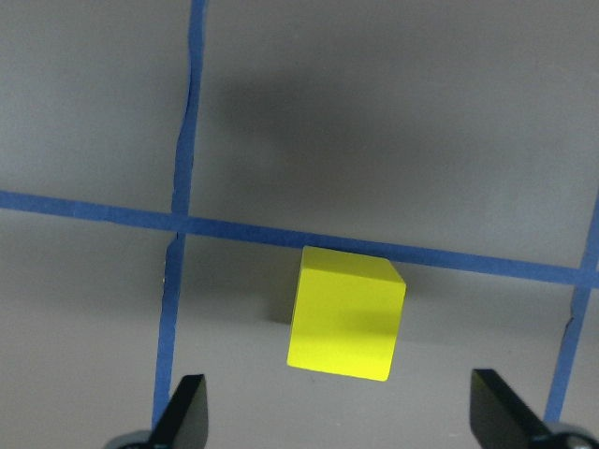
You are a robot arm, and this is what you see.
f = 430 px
Do you know how far the fingertips are from the block @ [350, 294]? Tell me briefly. approx 4.2 centimeters
